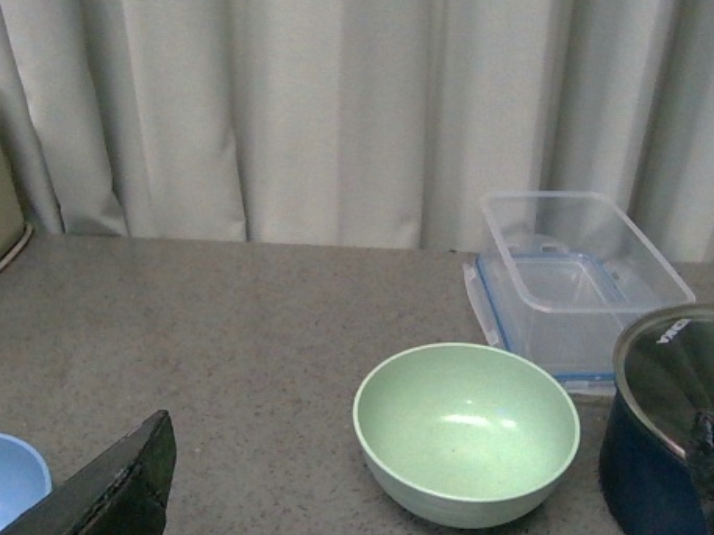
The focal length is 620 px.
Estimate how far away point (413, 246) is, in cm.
69.0
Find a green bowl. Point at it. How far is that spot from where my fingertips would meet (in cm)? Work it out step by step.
Where the fingertips would meet: at (416, 426), depth ~ 10.0 cm
Green bowl: at (466, 427), depth ~ 43.0 cm
Ahead = object depth - fingertip depth = 43.0 - 10.0 = 33.0 cm
Right of the fingertips ~ 6.0 cm
Down from the fingertips ~ 7.5 cm
Straight-line distance = sqrt(ahead**2 + right**2 + down**2) = sqrt(33.0**2 + 6.0**2 + 7.5**2) = 34.4 cm
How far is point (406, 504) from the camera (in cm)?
35.0
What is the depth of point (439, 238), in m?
0.690
